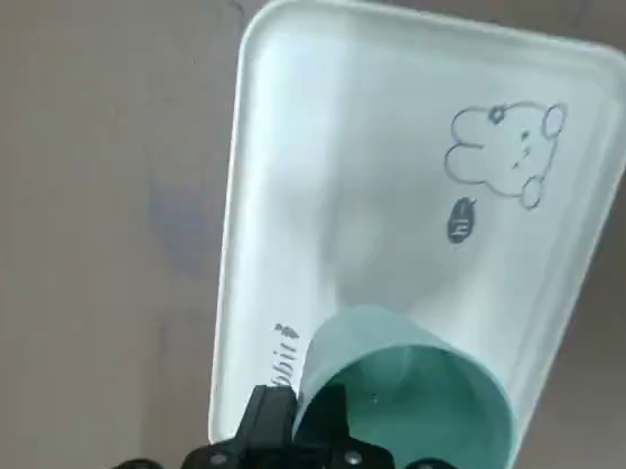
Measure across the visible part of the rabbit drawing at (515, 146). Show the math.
Physical size ≈ 6.3 cm
Edges: (451, 127), (553, 158)
Size in the image = √((553 − 451)² + (158 − 127)²) = 107 px
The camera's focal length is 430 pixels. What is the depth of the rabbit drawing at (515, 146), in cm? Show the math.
Distance from the camera = focal length × physical size / size in the image = 430 × 6.3 / 107 = 25.3 cm
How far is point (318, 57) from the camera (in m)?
0.23
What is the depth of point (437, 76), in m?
0.24
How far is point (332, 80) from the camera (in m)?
0.24
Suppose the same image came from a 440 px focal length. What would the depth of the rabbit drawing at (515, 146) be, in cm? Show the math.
Distance from the camera = focal length × physical size / size in the image = 440 × 6.3 / 107 = 25.9 cm
